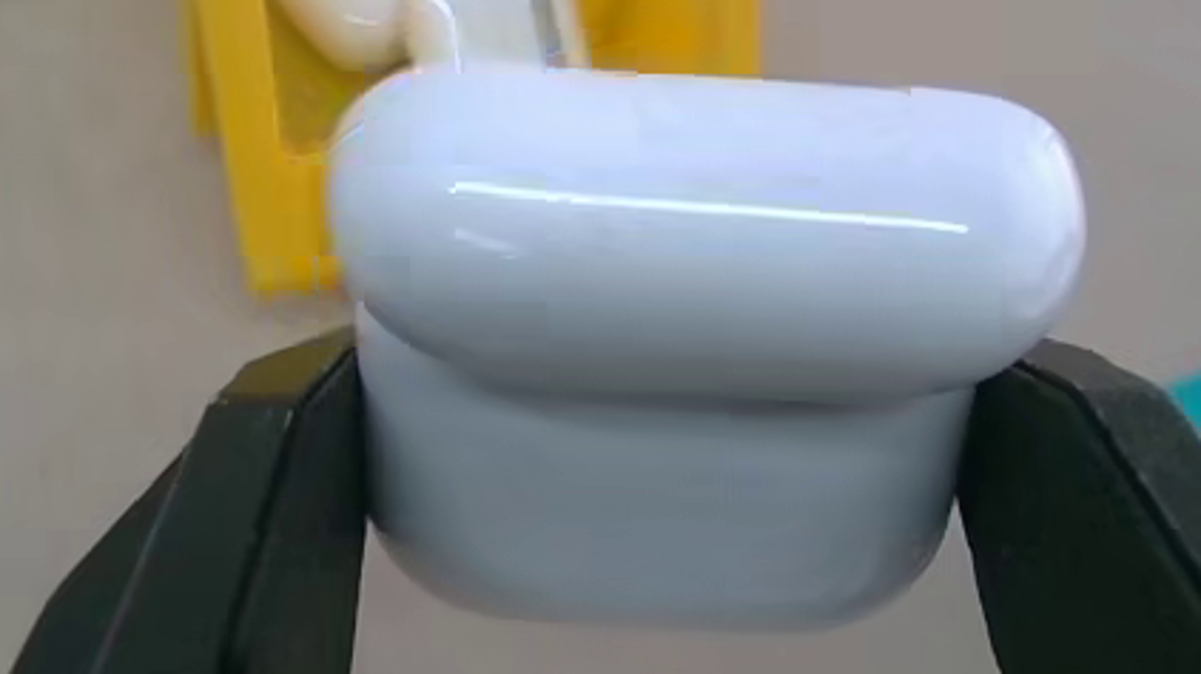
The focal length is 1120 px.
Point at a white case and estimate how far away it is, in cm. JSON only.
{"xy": [707, 331], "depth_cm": 7.2}
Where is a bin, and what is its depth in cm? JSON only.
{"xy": [217, 46], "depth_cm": 21.1}
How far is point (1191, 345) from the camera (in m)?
0.310
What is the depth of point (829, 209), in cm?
7.1
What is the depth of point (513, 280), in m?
0.071
